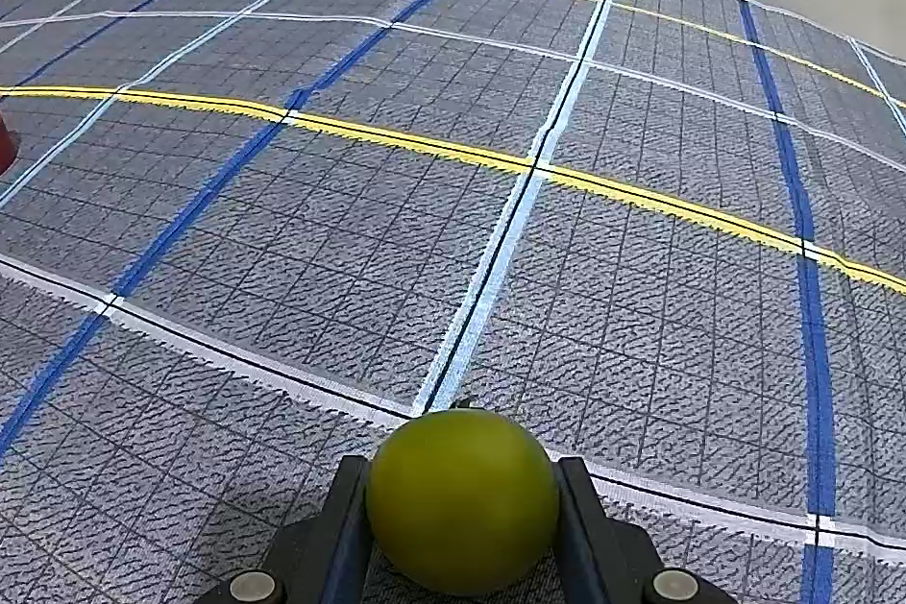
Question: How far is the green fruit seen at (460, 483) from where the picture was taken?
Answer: about 9.8 cm

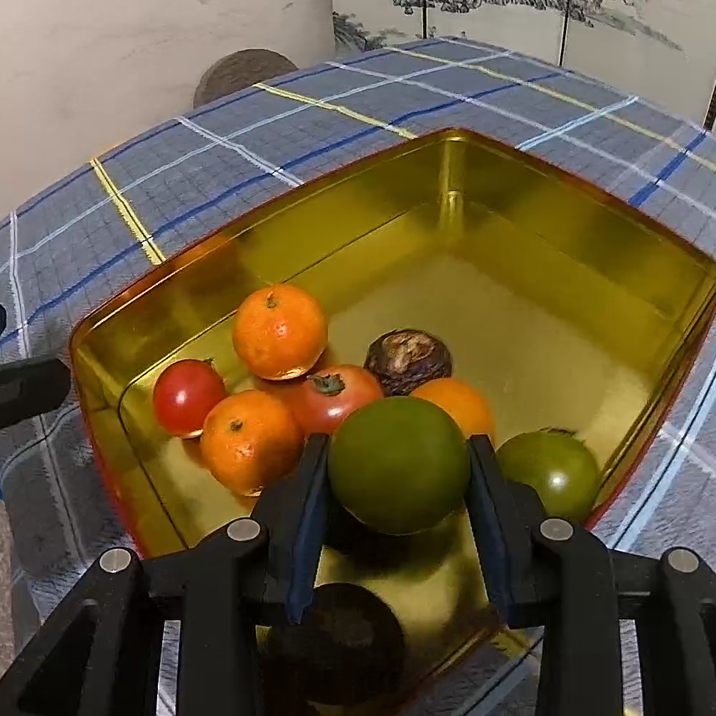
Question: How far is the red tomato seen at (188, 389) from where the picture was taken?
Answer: about 15.1 cm

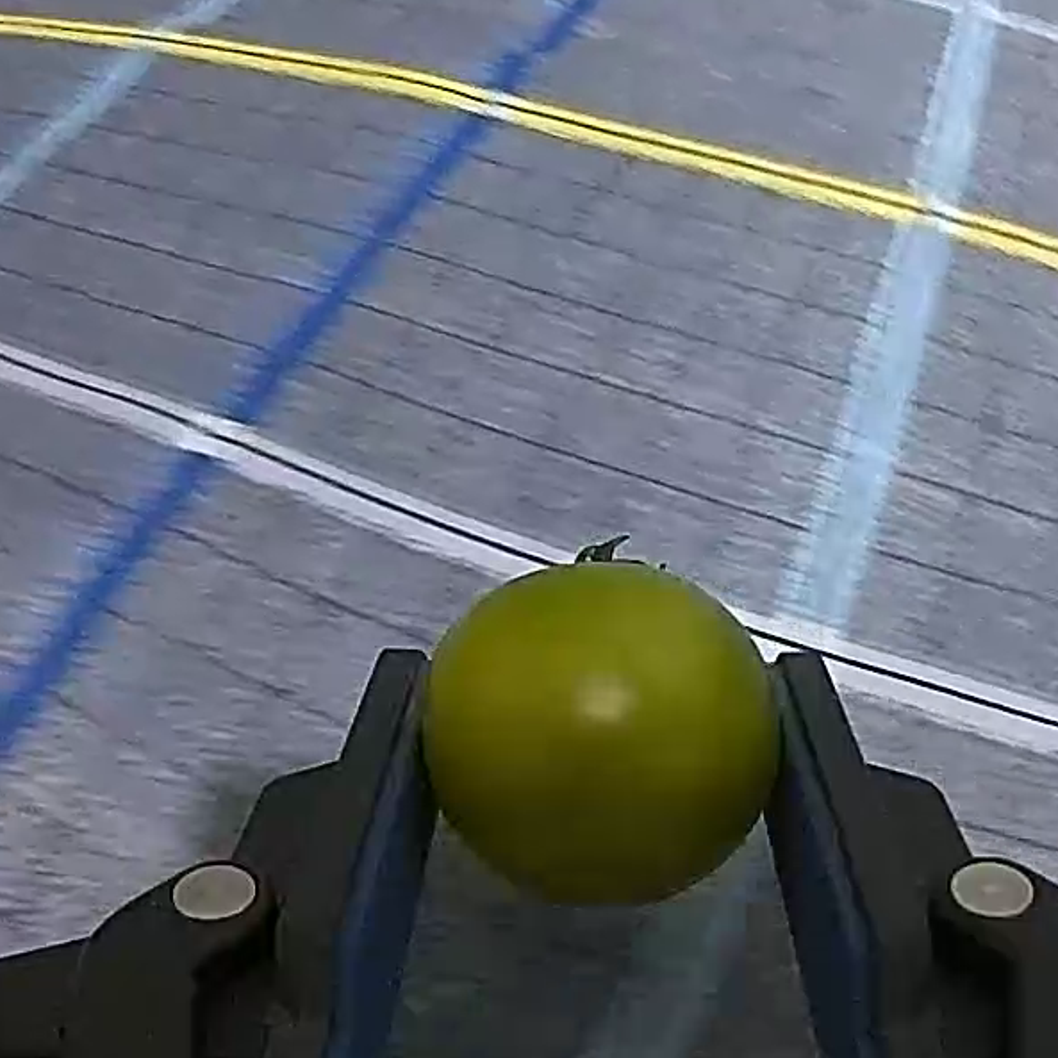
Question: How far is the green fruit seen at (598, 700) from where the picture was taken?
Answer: about 9.7 cm

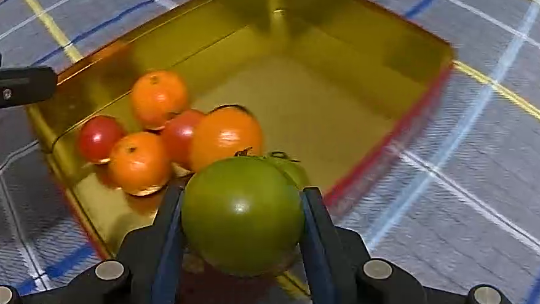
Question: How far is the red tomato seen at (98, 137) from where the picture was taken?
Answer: about 22.2 cm

